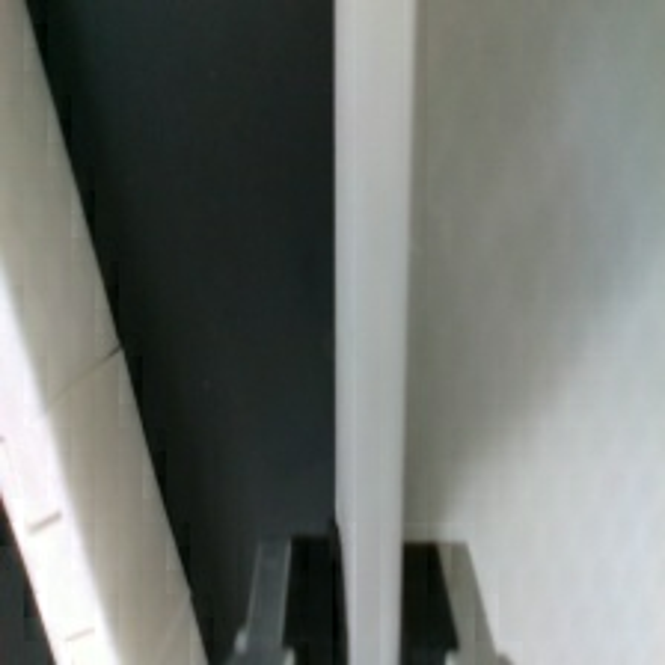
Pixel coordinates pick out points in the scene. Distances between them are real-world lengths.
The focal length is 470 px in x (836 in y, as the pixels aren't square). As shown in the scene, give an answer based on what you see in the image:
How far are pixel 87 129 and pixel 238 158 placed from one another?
0.148ft

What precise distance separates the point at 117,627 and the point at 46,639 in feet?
0.227

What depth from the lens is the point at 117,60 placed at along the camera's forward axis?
0.419 ft

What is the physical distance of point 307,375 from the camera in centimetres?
13.3

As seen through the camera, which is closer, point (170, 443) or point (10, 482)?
point (10, 482)

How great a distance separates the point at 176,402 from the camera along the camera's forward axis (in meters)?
0.142

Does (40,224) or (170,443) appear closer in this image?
(40,224)

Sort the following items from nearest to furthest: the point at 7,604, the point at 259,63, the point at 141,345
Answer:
the point at 259,63
the point at 141,345
the point at 7,604

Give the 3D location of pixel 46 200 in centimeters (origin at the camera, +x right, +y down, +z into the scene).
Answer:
(-7.7, -1.9, 12.4)

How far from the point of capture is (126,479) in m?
0.134

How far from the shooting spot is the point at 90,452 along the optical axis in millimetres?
125

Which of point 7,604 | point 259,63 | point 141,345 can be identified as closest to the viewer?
point 259,63

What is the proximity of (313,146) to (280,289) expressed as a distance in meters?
0.024

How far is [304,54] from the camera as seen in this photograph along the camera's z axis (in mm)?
118

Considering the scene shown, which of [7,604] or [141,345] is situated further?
[7,604]

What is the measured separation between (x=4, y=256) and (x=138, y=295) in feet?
0.112

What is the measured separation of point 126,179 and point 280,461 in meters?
0.063

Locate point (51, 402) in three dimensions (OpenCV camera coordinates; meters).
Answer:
(-0.071, 0.011, 0.118)

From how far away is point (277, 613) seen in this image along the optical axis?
6.5 cm

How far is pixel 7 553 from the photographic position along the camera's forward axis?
168 millimetres

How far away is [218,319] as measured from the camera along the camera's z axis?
0.135 m

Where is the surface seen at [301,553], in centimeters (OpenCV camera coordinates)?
(-0.6, 2.0, 7.2)

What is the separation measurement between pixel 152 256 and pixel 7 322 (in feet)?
0.119
